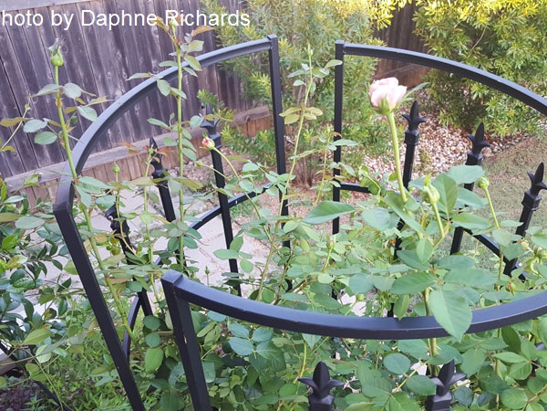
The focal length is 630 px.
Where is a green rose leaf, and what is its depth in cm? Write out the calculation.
Location: (327, 212)
Edge pixels: (303, 220), (351, 205)
Span in the image = √((351 - 303)² + (220 - 205)²) = 50 px
Physical span ≈ 6.4 cm
Distance from the camera = focal length · physical span / span in the image = 630 · 6.4 / 50 = 80.6 cm
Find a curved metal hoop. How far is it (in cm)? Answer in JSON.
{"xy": [413, 324], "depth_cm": 71.8}
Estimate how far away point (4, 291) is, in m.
1.17
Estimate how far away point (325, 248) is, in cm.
118.4
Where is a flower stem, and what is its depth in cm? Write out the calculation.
Location: (397, 155)
Edge pixels: (390, 112), (404, 202)
Span in the image = √((404 - 390)² + (202 - 112)²) = 91 px
Physical span ≈ 11.2 cm
Distance from the camera = focal length · physical span / span in the image = 630 · 11.2 / 91 = 77.5 cm
